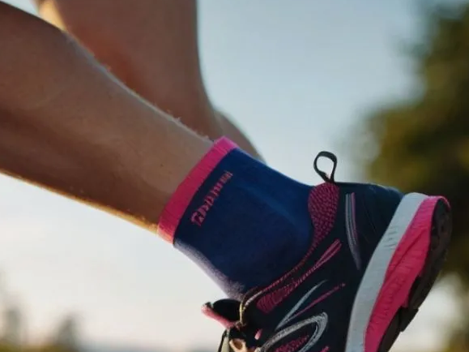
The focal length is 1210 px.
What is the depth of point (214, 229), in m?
0.868
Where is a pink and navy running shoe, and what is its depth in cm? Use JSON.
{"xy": [327, 341], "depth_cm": 87.5}
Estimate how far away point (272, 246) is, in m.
0.876
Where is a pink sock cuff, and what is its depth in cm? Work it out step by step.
Pixel: (191, 187)
Edge pixels: (159, 234), (226, 138)
Size in the image = sqrt((226 - 159)^2 + (234 - 138)^2) = 117 px
Actual size: about 8.4 cm
Distance = focal length * actual size / size in the image = 1210 * 8.4 / 117 = 86.9 cm
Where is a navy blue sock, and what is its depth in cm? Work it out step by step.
Pixel: (238, 220)
Edge pixels: (181, 183), (300, 259)
Size in the image = sqrt((300 - 181)^2 + (259 - 183)^2) = 141 px
Actual size: about 10.2 cm
Distance = focal length * actual size / size in the image = 1210 * 10.2 / 141 = 87.5 cm
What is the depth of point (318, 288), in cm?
88.4
